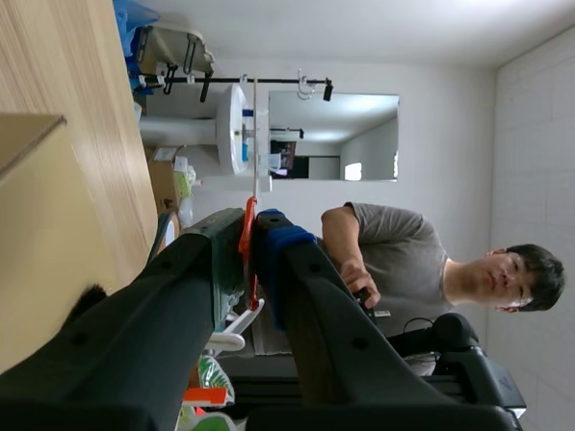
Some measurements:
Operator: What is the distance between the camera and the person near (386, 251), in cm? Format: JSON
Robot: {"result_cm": 106.2}
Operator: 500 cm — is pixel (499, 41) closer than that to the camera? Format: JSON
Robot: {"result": true}
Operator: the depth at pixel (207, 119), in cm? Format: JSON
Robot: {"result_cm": 232.0}
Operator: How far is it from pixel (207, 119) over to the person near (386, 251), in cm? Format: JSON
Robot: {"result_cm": 163.2}
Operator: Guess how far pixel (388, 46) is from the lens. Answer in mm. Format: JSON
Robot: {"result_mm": 2203}
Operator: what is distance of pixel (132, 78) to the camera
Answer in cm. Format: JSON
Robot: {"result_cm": 179.7}
